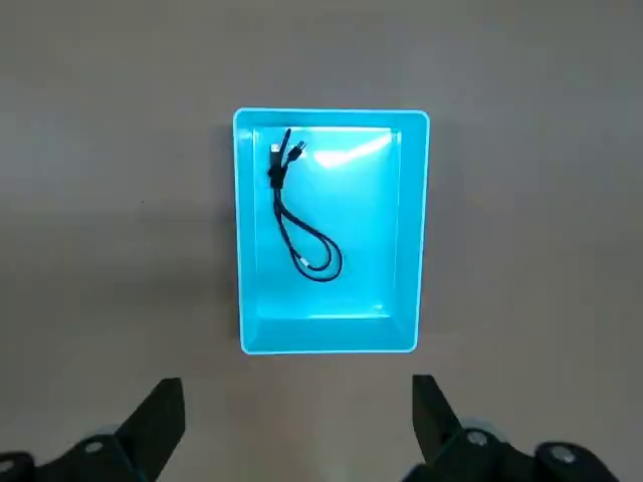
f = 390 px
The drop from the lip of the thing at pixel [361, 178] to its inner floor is 9.5 cm.
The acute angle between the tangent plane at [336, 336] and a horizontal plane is 85 degrees.
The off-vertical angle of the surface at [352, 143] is 90 degrees.
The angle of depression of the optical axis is 79 degrees.
